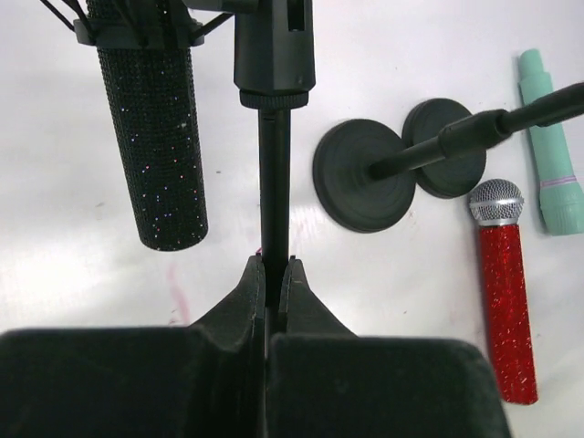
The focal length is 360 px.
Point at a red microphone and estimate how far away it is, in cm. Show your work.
Position in the image: (495, 201)
Endpoints: (495, 180), (510, 402)
Size in pixels = √((510 - 495)² + (402 - 180)²) = 223 px
Real size ≈ 22.8 cm
Distance from the camera = focal length × real size / size in pixels = 360 × 22.8 / 223 = 36.8 cm
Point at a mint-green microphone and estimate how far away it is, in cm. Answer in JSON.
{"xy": [560, 191], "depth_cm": 41.8}
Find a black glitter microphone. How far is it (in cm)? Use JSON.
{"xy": [142, 38], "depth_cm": 13.2}
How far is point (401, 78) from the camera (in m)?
0.380
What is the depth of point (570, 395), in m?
0.437
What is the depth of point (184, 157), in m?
0.168
